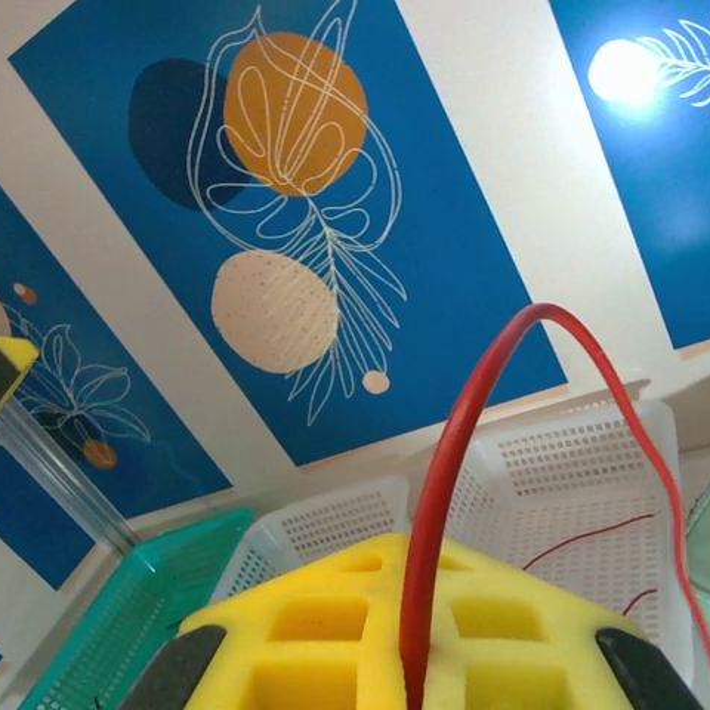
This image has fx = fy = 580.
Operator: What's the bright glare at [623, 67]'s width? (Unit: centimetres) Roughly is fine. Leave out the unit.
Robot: 6
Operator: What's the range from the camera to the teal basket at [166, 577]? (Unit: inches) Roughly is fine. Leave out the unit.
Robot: 37
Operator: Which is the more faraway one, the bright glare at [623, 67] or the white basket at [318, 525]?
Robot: white basket
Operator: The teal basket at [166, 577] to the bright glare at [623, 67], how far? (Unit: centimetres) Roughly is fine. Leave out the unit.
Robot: 96
